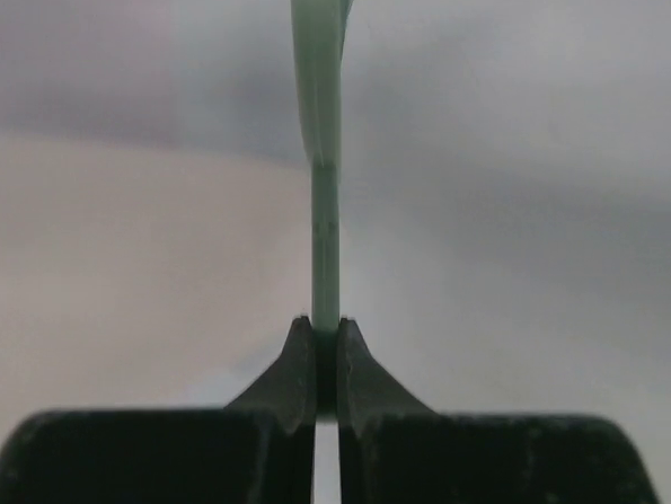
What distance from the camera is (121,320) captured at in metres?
0.260

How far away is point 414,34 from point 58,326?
297 millimetres

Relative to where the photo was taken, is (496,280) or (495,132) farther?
(496,280)

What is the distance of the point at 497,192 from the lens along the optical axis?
30.5cm

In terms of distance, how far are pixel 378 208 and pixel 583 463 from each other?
34.4cm

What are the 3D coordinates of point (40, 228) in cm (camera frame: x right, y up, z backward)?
(-14.8, 1.2, -22.0)

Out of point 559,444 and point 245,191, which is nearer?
point 559,444

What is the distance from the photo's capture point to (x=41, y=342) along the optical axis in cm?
22.4

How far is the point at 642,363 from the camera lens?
10.59 inches

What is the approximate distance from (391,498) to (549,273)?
0.295m

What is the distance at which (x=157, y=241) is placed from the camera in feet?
0.867

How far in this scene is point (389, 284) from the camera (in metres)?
0.380

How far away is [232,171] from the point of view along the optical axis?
1.120ft

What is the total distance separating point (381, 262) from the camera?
1.248 ft

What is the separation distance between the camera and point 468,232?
1.063 feet

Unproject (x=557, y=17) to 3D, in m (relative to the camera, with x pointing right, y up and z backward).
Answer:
(0.131, 0.139, -0.261)

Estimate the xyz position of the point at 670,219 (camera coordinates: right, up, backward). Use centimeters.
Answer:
(18.8, 1.8, -24.5)

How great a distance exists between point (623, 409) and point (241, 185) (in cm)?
30.6

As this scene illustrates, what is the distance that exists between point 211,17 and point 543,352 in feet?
1.442

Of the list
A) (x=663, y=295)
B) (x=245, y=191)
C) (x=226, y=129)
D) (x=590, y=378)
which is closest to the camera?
(x=663, y=295)

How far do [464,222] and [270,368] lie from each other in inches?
10.19

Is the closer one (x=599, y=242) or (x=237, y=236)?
(x=599, y=242)

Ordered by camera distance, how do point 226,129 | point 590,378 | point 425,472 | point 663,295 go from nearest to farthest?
point 425,472 → point 663,295 → point 590,378 → point 226,129
